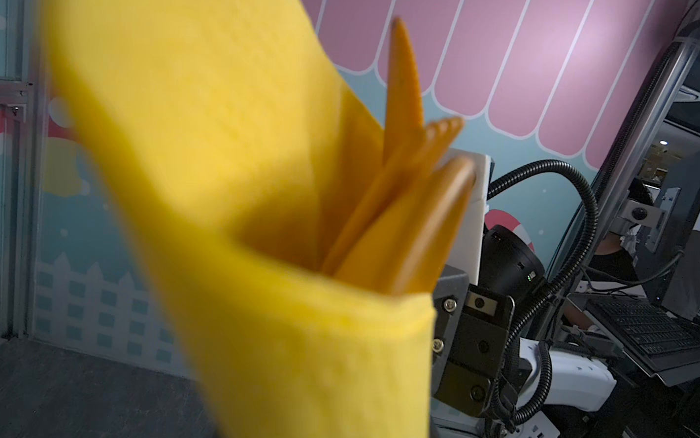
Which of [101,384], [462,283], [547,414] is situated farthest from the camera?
[101,384]

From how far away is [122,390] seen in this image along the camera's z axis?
2.106 feet

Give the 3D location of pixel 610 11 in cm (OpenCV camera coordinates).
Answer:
(44.0, -32.7, 51.5)

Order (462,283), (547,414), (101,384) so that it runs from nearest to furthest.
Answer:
(462,283)
(547,414)
(101,384)

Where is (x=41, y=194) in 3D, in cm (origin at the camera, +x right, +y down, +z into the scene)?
(-55.5, -4.3, 64.7)

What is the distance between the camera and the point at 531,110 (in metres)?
0.565

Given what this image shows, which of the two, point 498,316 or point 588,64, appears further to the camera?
point 588,64

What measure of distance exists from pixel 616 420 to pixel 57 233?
940mm

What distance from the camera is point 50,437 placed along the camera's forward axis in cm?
54.6

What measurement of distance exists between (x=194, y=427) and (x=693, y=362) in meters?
0.936

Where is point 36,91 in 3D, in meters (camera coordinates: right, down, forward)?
(-0.511, -0.196, 0.585)

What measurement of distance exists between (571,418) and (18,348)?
3.021 ft

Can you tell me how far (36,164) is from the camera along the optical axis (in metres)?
0.624

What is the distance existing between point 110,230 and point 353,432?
0.754m

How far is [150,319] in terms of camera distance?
2.356 ft

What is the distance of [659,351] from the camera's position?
0.550 meters

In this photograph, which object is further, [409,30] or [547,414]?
[409,30]

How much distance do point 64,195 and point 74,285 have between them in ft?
0.570

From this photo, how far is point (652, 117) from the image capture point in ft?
1.759

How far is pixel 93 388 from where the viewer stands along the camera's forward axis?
24.81 inches

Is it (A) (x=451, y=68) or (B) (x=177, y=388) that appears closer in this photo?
(A) (x=451, y=68)

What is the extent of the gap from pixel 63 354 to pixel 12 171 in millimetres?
320

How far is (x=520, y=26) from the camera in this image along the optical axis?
0.527 meters
